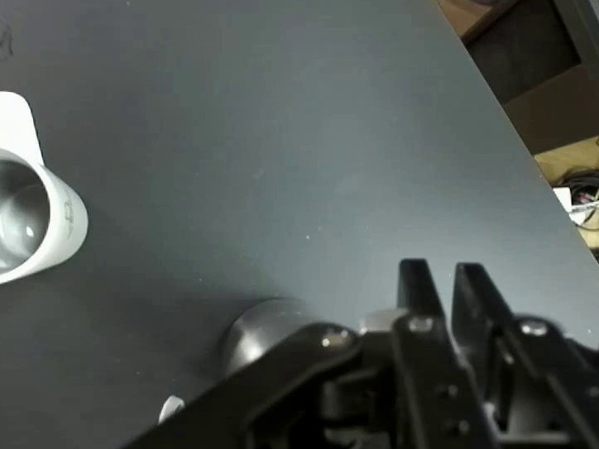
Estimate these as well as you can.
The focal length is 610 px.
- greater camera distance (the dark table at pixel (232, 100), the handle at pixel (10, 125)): dark table
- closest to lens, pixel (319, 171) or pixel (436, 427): pixel (436, 427)
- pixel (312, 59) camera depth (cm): 52
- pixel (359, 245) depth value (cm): 52
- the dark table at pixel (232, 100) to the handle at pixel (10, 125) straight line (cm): 18
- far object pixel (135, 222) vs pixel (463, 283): pixel (135, 222)
